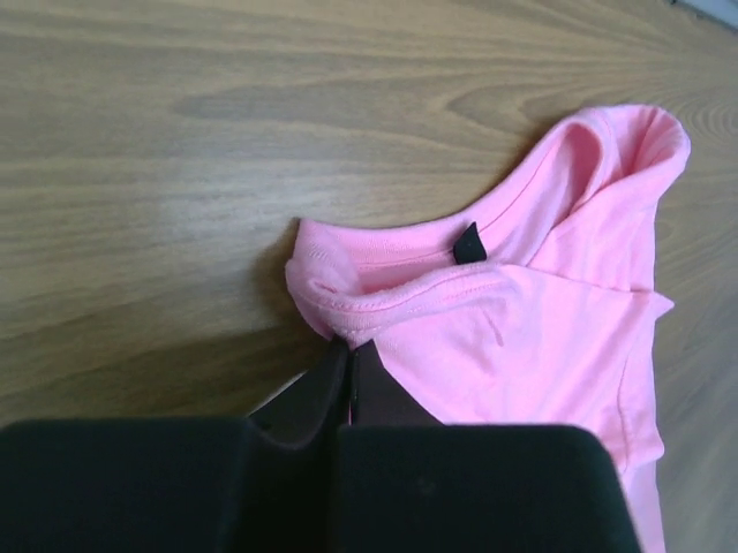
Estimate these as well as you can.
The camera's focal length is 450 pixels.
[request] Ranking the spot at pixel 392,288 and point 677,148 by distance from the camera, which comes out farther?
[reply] That would be point 677,148.
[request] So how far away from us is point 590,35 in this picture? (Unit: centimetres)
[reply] Its depth is about 22.2 centimeters.
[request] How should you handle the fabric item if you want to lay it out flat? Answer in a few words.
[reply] Lift an edge gently and spread it
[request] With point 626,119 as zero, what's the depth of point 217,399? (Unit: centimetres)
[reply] Looks like -10.7 centimeters.
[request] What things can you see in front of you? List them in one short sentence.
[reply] I can see a pink garment with a small black tag, a wood-grain surface, my dark gripper fingers, and part of a greyish object in the top right corner.
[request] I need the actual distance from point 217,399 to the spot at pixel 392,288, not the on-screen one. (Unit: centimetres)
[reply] I get 6.6 centimeters.
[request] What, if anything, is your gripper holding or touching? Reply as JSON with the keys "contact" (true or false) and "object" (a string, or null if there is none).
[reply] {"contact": true, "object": "pink cloth garment"}
